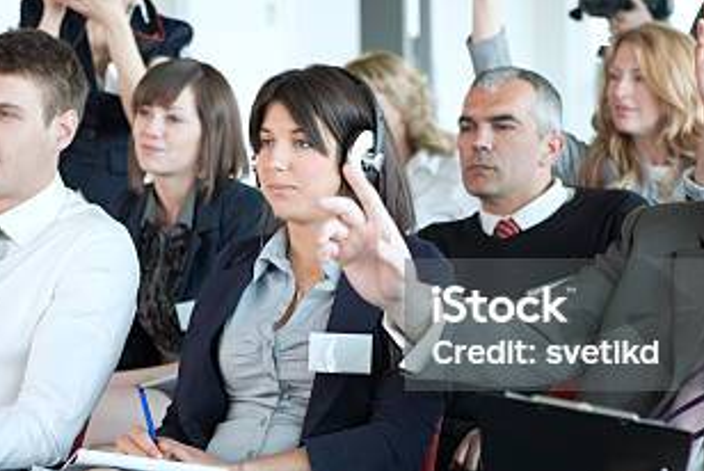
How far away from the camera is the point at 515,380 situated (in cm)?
315

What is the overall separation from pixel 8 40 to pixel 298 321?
2.87ft

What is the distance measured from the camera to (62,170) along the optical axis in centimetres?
534

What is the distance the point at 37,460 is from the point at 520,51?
12.4 m

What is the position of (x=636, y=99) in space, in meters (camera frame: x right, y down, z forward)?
(0.73, -0.35, 4.86)

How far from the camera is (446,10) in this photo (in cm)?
1437

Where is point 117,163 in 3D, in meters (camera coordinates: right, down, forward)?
(-0.66, -0.20, 5.30)

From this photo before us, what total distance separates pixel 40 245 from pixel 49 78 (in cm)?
34

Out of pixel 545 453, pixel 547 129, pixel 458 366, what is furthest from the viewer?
pixel 547 129

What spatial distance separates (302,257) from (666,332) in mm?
706

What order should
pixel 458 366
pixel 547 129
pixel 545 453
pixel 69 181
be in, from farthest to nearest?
pixel 69 181 → pixel 547 129 → pixel 458 366 → pixel 545 453

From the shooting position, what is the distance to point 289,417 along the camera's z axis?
3328 millimetres

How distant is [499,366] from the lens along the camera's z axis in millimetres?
3145

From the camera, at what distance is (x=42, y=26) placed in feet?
17.6

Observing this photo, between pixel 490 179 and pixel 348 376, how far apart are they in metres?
1.18

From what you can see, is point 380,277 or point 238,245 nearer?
point 380,277

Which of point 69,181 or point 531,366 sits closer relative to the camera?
point 531,366

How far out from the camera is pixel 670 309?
3.08m

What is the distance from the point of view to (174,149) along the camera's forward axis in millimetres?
4572

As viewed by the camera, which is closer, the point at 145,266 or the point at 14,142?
the point at 14,142

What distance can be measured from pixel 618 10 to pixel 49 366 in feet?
11.5

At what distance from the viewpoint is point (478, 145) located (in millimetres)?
4366

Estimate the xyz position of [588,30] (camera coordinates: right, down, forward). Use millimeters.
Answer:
(1979, -1713, 15773)
